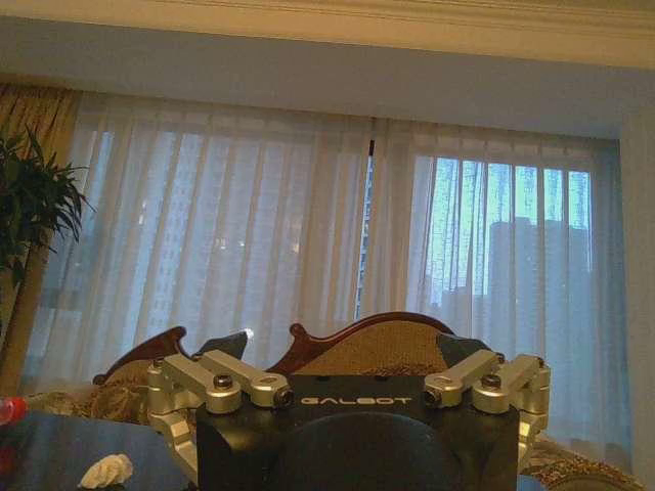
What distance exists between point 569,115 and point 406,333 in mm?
1540

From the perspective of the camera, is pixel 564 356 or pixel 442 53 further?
pixel 564 356

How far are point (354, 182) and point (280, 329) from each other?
41.70 inches

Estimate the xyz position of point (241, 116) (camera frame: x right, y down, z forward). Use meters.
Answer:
(-0.561, -0.912, 2.735)

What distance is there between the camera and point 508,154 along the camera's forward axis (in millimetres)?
2658

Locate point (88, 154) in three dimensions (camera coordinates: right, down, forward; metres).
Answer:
(-1.603, -0.644, 2.715)

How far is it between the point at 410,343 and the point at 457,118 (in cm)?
141.0

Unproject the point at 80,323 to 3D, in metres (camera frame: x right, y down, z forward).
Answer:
(-1.530, 0.473, 2.504)

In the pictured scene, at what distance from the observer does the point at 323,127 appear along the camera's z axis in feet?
8.877

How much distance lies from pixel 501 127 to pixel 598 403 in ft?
5.706

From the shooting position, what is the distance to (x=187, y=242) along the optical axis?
2.585 metres

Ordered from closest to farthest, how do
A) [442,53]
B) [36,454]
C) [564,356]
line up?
[36,454] < [442,53] < [564,356]

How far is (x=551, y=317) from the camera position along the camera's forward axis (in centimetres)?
243.8

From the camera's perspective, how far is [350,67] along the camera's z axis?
2005 mm

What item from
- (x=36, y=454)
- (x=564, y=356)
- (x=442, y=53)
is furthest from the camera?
(x=564, y=356)

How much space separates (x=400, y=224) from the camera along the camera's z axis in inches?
102.18

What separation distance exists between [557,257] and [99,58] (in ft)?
9.665

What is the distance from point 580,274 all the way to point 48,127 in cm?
353.4

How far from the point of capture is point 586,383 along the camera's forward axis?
92.91 inches

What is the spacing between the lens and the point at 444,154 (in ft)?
8.780

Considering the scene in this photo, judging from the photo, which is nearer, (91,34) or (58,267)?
(91,34)

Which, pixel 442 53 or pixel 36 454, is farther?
pixel 442 53

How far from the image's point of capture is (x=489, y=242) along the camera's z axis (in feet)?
8.372
